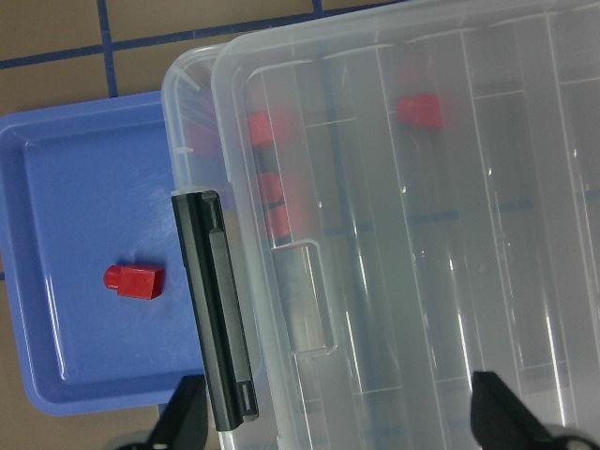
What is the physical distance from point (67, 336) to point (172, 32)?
14.33 inches

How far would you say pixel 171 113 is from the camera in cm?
31.7

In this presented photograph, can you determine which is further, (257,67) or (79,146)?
(79,146)

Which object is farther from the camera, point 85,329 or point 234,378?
point 85,329

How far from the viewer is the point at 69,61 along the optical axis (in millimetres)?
486

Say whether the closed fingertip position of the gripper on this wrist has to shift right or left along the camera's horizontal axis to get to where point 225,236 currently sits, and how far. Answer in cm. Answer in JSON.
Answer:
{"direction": "left", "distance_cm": 6.9}

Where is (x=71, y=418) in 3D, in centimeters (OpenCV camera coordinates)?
(-26.7, 22.2, 50.1)

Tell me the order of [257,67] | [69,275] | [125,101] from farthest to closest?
[69,275] > [125,101] > [257,67]

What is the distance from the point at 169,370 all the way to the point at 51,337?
0.140 m

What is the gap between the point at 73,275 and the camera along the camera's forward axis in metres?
0.495

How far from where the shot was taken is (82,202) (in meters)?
0.491

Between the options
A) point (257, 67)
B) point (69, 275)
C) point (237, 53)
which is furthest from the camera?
point (69, 275)

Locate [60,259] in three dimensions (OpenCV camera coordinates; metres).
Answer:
(-0.275, 0.037, 0.494)

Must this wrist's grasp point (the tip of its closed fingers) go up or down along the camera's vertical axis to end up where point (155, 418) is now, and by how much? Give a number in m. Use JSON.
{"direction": "down", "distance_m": 0.163}

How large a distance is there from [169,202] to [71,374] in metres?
0.229

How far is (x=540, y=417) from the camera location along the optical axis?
470mm

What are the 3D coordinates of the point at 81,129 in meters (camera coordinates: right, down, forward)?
(-0.245, -0.107, 0.481)

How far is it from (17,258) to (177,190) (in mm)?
272

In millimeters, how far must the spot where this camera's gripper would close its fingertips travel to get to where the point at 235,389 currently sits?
182

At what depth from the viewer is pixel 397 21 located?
0.304 meters

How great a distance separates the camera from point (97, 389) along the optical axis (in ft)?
1.607

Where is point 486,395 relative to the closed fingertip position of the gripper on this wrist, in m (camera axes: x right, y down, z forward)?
(0.044, -0.006, -0.028)

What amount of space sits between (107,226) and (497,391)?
1.508 ft

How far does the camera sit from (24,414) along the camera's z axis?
1.647 feet

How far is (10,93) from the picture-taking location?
1.604ft

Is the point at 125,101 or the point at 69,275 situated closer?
the point at 125,101

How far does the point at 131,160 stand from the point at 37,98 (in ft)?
0.420
